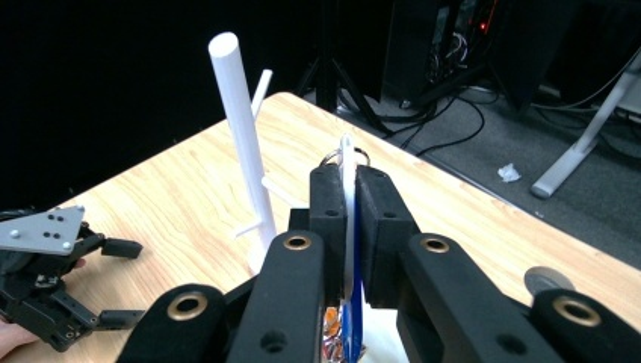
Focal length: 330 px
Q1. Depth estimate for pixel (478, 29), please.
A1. about 5.5 feet

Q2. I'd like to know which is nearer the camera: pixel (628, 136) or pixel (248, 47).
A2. pixel (248, 47)

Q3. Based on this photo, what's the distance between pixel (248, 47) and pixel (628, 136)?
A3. about 5.7 feet

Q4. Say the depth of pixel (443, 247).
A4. about 0.2 feet

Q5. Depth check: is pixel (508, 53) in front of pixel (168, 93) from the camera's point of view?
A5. no

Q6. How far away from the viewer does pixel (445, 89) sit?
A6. about 5.5 feet

